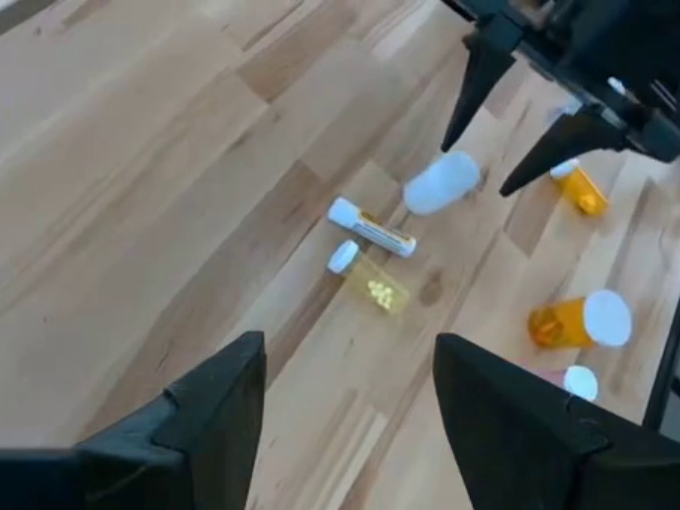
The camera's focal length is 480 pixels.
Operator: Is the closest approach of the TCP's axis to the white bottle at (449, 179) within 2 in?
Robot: nope
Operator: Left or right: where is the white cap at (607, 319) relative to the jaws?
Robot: right
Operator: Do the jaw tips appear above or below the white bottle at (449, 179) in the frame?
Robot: below
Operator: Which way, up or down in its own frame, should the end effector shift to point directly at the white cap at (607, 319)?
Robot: down
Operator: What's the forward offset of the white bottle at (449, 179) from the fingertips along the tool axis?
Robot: 0.272 m
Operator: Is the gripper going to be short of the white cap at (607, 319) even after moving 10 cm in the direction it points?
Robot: yep
